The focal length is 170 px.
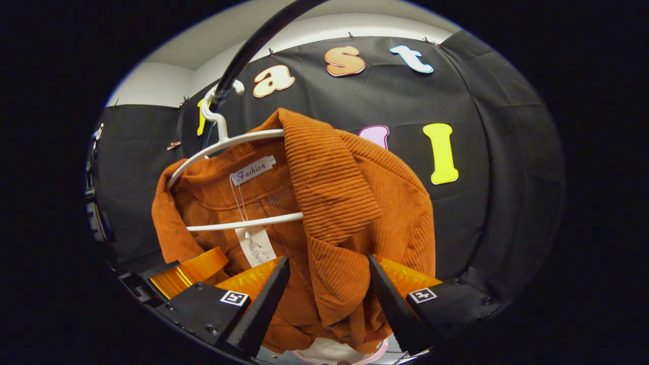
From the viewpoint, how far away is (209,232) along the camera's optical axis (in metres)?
0.175

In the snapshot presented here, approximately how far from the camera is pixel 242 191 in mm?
160

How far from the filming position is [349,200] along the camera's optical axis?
11.1cm

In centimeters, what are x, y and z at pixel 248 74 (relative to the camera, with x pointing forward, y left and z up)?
(63.5, 44.4, 73.5)

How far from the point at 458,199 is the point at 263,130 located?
0.818m

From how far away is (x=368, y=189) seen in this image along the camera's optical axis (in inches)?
4.53

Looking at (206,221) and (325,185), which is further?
(206,221)

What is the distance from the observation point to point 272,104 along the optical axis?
656 mm

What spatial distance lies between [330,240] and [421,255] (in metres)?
0.092

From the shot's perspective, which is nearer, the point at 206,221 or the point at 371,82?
the point at 206,221

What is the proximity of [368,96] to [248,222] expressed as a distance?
70.3 centimetres

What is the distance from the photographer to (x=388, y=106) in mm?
576

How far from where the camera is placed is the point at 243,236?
16.5 centimetres

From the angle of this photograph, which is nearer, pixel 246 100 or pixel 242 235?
pixel 242 235

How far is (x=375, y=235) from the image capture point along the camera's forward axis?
0.125 metres

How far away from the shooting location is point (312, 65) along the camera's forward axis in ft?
1.945

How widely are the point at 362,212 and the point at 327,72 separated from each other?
79.8cm

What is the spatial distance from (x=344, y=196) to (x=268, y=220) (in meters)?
0.083

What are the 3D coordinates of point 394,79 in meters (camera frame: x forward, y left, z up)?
(0.541, -0.322, 0.567)

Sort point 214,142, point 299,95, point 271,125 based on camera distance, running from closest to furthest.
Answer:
point 271,125 < point 299,95 < point 214,142

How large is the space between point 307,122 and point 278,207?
3.80 inches

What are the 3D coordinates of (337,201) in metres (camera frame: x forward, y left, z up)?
(0.111, -0.009, -0.011)

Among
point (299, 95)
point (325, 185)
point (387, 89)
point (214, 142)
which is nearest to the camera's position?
point (325, 185)
